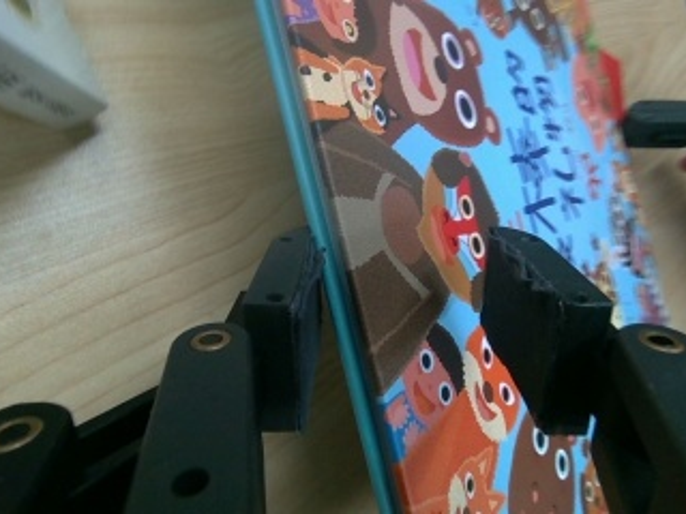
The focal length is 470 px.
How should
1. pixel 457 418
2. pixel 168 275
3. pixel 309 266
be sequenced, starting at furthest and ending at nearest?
pixel 168 275, pixel 457 418, pixel 309 266

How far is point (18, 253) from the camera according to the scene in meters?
0.130

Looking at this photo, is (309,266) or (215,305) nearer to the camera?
(309,266)

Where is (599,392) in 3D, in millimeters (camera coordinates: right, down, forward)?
(43, 23, 76)

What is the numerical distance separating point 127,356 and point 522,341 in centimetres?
11.2

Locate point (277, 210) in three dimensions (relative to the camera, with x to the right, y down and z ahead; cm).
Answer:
(-2.4, -1.7, 17.2)

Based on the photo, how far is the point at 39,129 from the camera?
0.136 metres

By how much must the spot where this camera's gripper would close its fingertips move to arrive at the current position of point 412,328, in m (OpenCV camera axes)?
(0.003, 0.015, 0.001)

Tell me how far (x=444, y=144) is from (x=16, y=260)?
0.438 ft

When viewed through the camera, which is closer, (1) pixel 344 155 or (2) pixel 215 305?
(1) pixel 344 155

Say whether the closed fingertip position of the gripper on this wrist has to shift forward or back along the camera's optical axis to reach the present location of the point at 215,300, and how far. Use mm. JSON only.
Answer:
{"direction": "forward", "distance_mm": 45}

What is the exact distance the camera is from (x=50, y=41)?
0.361 feet

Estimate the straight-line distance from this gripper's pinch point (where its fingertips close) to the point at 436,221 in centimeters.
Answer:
3.3

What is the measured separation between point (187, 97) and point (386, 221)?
9.0 cm

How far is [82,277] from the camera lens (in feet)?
0.449

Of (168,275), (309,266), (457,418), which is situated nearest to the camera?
(309,266)

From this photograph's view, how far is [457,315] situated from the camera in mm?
135

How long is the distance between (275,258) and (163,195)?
0.253 ft

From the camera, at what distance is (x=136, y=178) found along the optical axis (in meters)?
0.148

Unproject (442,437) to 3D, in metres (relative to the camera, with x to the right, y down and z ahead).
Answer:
(0.024, 0.043, 0.109)

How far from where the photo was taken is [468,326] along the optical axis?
0.138 meters

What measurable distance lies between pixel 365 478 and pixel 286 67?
146 millimetres

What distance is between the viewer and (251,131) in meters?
0.172

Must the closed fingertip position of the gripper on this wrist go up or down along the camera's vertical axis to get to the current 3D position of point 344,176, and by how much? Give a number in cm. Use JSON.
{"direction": "up", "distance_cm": 2.0}

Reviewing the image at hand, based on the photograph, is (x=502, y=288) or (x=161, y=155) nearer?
(x=502, y=288)

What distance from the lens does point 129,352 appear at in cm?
14.0

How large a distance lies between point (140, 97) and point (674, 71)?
43.3cm
